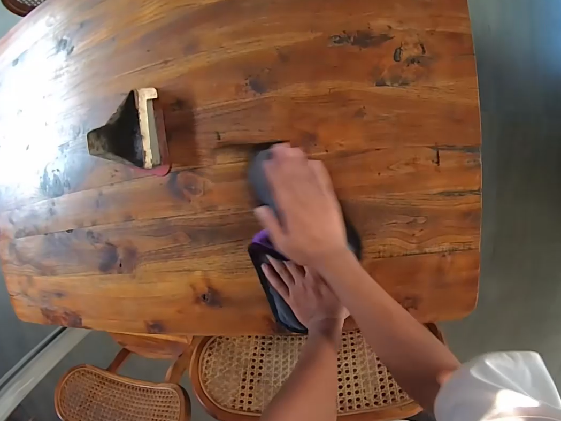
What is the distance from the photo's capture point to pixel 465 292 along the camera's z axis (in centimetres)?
49.2

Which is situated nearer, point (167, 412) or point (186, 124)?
point (186, 124)

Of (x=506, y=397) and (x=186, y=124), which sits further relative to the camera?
(x=186, y=124)

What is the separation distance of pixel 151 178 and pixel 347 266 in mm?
356

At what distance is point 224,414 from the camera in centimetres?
52.1

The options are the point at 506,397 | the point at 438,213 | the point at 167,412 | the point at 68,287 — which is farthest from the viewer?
the point at 167,412

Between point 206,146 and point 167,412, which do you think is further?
point 167,412

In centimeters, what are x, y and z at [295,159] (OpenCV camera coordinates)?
(2.0, -7.3, 47.0)

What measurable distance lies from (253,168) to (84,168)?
351mm

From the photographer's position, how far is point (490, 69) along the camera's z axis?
963 millimetres

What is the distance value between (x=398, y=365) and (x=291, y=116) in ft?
1.240

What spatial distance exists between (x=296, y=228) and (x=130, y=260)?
1.112 feet

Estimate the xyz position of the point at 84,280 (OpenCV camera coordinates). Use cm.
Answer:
(-43.3, 13.8, 60.6)

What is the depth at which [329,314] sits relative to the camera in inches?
19.52

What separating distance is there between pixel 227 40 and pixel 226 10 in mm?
53

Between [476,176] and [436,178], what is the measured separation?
2.73 inches

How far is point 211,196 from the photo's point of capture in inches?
20.65

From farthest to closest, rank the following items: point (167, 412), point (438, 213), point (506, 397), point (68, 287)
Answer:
point (167, 412) → point (68, 287) → point (438, 213) → point (506, 397)

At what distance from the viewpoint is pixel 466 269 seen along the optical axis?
0.481m

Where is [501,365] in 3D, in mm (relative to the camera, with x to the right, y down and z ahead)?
(227, 164, 259)

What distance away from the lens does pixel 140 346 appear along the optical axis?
0.975m

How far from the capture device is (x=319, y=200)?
0.468 metres

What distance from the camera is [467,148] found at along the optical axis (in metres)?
0.439
